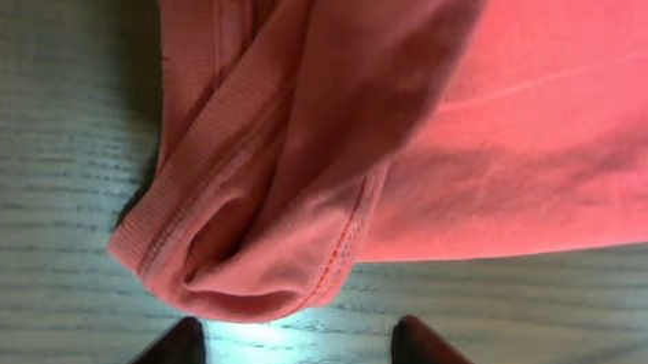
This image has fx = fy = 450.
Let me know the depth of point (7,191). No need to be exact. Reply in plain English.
Point (7,191) has a depth from the camera of 0.12 m.
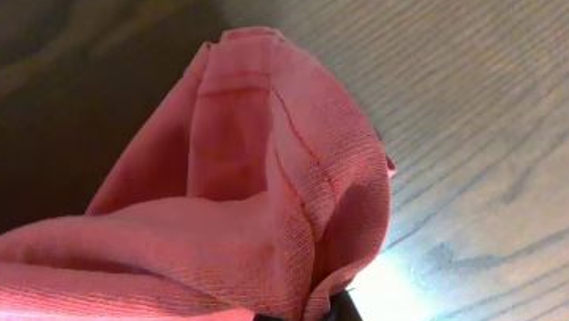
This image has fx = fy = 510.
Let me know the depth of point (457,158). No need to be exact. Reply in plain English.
Point (457,158) has a depth from the camera of 0.28 m.
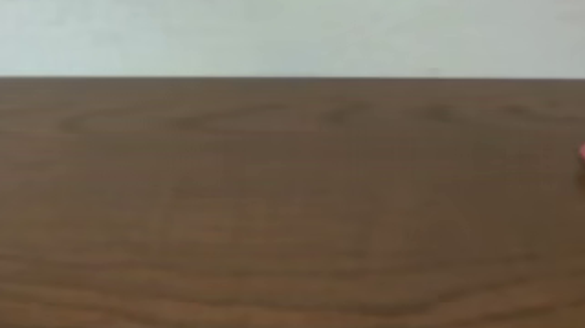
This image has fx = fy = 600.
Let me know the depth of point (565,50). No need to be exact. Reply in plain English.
Point (565,50) has a depth from the camera of 0.58 m.
